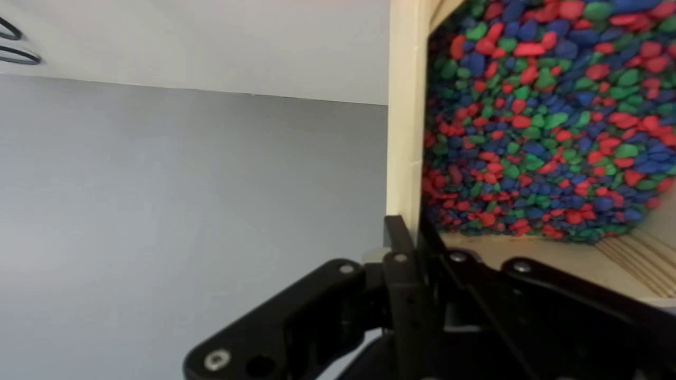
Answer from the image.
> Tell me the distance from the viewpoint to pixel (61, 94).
~854 mm
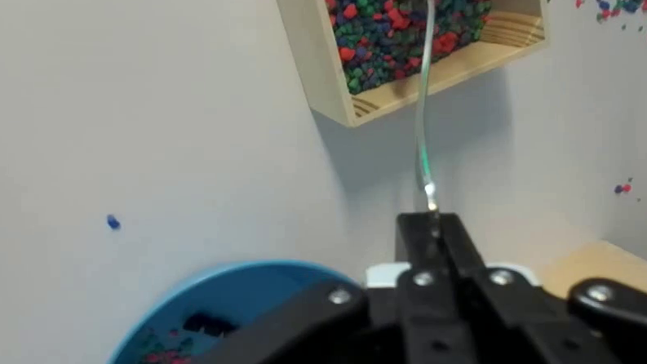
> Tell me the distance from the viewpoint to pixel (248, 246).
~380 mm
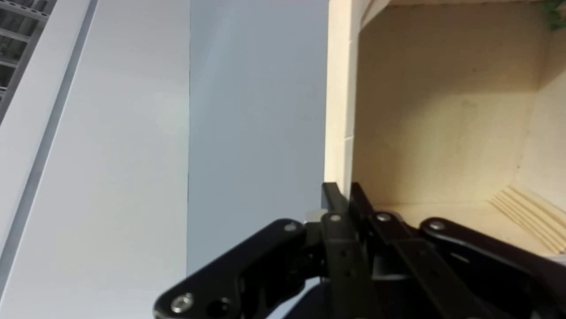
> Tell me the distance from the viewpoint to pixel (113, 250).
~1170 mm
